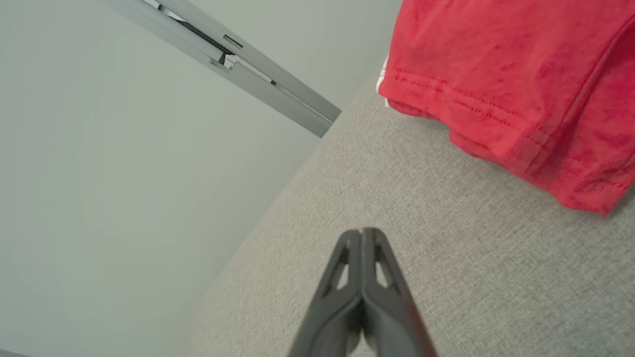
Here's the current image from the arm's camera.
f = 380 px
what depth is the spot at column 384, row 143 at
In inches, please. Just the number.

11.9

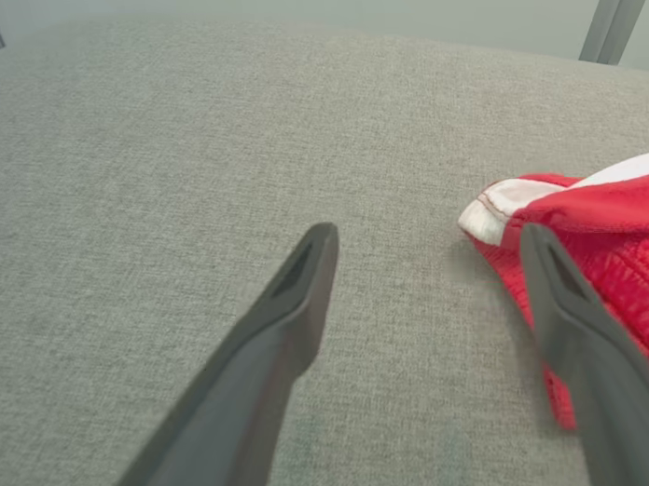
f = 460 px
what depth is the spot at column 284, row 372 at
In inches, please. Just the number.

3.2

